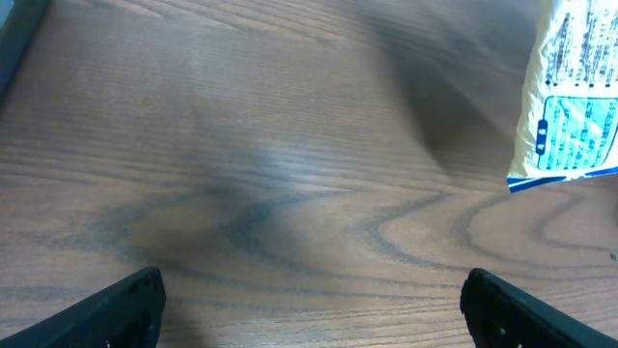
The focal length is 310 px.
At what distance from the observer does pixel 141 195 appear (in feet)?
0.76

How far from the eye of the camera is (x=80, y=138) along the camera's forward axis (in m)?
0.23

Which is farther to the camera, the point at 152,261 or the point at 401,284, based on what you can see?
the point at 401,284

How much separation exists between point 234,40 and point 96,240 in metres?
0.22

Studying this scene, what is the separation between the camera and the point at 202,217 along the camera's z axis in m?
0.24

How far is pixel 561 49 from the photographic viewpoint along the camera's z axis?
201 millimetres

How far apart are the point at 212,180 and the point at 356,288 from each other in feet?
0.47

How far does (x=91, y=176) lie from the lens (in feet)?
0.74

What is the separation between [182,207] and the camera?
23.5 centimetres

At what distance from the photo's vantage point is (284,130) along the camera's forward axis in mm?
291

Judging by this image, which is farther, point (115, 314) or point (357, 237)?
point (357, 237)

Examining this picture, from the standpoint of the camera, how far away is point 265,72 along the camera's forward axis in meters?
0.31

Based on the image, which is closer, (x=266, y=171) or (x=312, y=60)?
(x=266, y=171)

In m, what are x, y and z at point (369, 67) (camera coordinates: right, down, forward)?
(0.067, -0.123, 0.361)

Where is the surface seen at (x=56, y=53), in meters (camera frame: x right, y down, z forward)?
(-0.212, -0.100, 0.258)

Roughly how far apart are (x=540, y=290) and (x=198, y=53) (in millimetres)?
399

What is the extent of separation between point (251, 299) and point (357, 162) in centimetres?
15.3

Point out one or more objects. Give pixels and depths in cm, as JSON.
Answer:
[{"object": "snack bag", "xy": [575, 97], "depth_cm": 20.9}]
